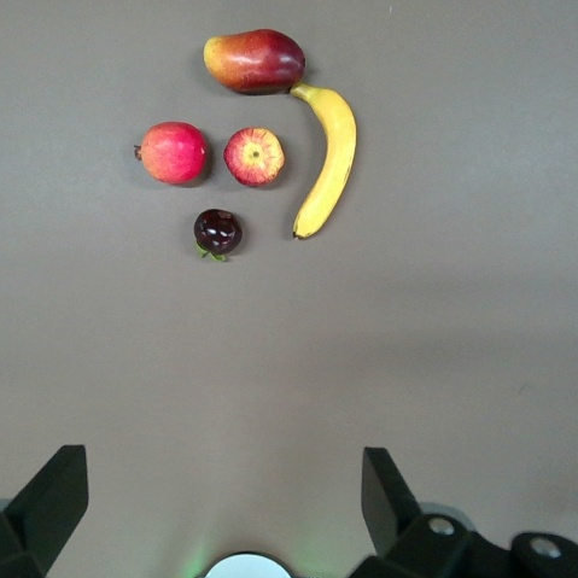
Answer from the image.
**Align with the apple at (254, 156): left or right?
1) right
2) left**
1

**I need the approach-axis distance from the fingertips to the apple at (254, 156).
1) 41cm
2) 13cm
3) 8cm
4) 23cm**
1

**How far must I push the gripper forward so the fingertips line up with the small dark round fruit at (216, 226)?
1) 28cm
2) 43cm**
2

